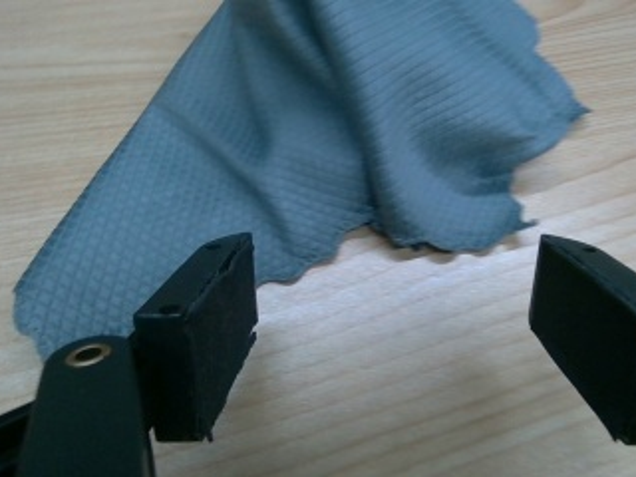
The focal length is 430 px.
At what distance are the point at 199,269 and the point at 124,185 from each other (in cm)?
6.7

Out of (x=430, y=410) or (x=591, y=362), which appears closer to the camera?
(x=591, y=362)

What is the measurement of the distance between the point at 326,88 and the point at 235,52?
0.038 meters

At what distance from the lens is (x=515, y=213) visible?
134 mm

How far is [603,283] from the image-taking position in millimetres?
70

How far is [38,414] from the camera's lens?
0.055m

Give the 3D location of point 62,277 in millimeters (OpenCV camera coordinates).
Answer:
(-66, 10, 116)

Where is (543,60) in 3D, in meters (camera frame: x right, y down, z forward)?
(0.094, -0.074, 0.171)

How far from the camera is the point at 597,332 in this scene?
0.236 feet

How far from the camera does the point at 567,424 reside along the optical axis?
10.4 cm

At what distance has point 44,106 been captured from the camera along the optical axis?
15.6 cm

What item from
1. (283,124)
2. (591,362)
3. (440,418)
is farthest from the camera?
(283,124)

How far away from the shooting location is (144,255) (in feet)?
0.409

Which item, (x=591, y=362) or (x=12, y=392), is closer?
(x=591, y=362)

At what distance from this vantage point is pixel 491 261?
12.7 centimetres

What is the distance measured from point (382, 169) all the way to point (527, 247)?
53 millimetres

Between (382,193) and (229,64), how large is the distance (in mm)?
69
